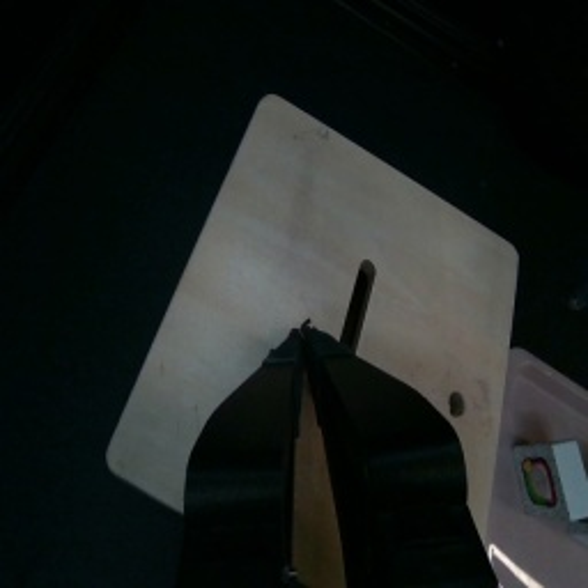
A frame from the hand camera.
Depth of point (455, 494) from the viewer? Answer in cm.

7.1

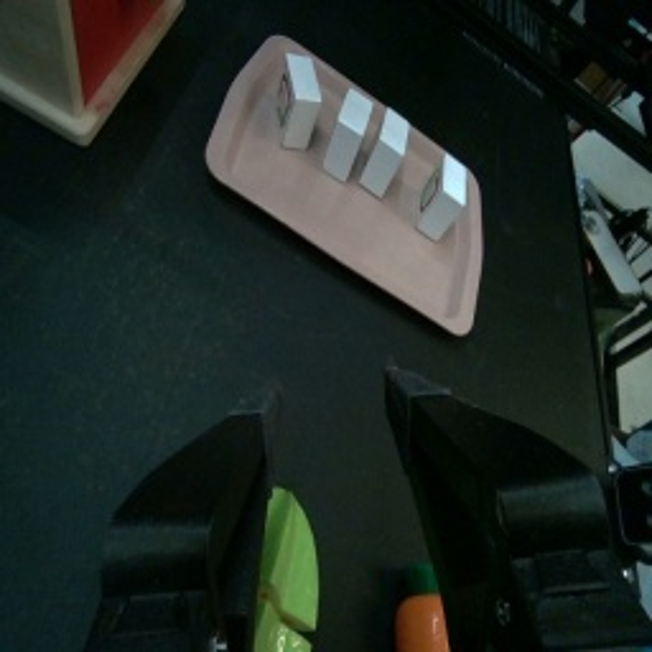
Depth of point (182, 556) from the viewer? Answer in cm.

6.9

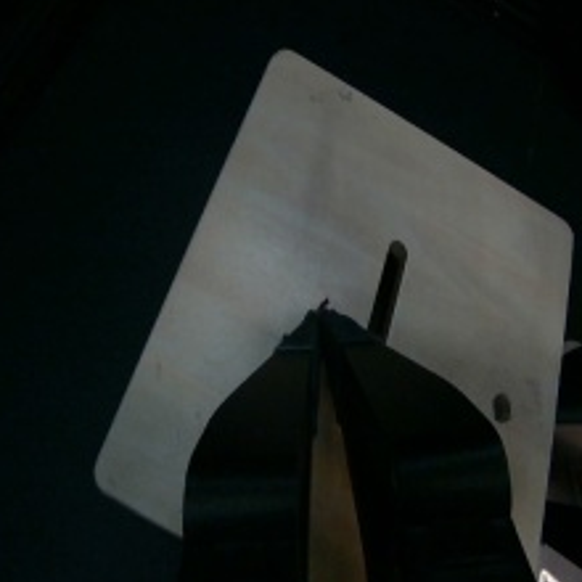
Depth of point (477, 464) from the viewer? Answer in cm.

7.0

